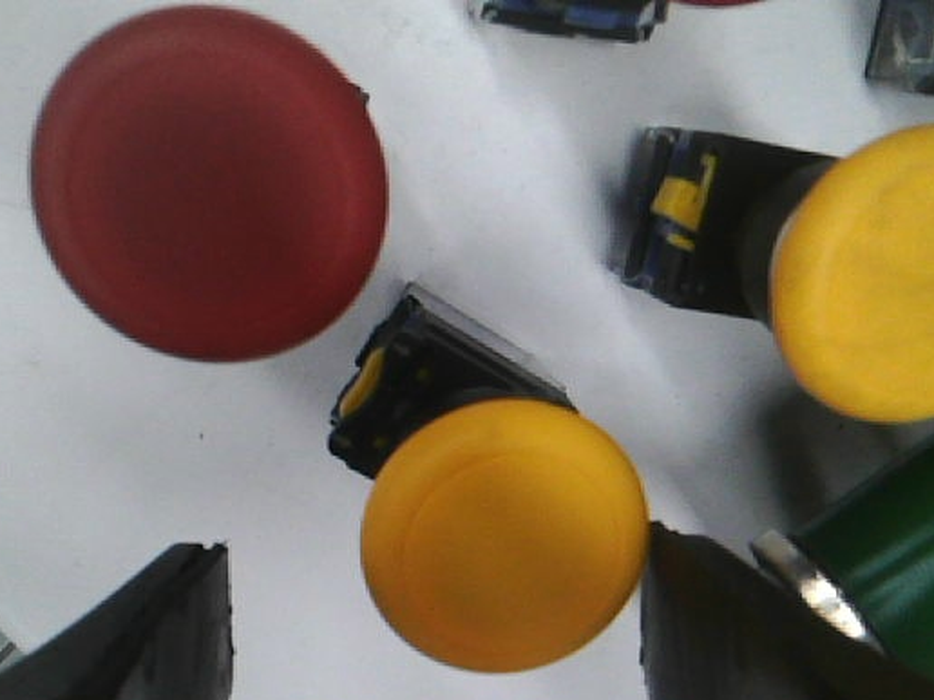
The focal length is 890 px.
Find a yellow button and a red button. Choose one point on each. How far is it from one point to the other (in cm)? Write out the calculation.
Yellow button: pixel (504, 525), depth ≈ 11.4 cm
Red button: pixel (210, 167), depth ≈ 9.6 cm
Gap across the image ≈ 5.2 cm
Depth gap = 11.4 − 9.6 = 1.8 cm
Straight-line distance = √(gap across the image² + depth gap²) = √(5.2² + 1.8²) = 5.5 cm
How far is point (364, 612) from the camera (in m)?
0.202
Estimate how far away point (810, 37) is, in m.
0.177
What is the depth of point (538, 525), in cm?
11.4
